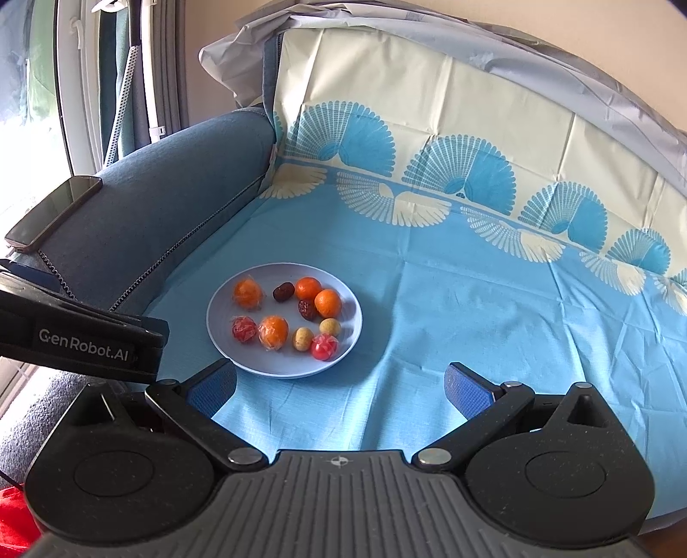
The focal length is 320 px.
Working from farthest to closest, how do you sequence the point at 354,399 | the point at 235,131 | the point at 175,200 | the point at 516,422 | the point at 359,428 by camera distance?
the point at 235,131 → the point at 175,200 → the point at 354,399 → the point at 359,428 → the point at 516,422

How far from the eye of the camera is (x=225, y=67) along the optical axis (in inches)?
24.86

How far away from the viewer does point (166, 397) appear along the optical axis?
0.252ft

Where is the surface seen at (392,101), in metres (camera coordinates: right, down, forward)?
(0.112, -0.409, 0.617)

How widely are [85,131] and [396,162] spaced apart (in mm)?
1043

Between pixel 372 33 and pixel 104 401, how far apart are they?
77.3 centimetres

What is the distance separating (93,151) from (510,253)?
1.309 metres

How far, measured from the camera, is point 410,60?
0.561 meters

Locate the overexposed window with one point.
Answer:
(25,128)

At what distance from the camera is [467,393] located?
10.8cm

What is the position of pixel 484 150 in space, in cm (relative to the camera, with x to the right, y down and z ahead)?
(31.8, -30.7, 62.0)

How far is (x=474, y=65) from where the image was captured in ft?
1.719

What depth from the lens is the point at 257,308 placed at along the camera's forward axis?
0.418 m

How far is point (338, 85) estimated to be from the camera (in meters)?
0.619

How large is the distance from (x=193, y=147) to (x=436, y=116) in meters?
0.502

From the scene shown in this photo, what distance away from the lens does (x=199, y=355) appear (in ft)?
1.145

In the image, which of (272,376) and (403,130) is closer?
(272,376)

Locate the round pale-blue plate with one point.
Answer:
(223,326)

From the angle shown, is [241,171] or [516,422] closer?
[516,422]
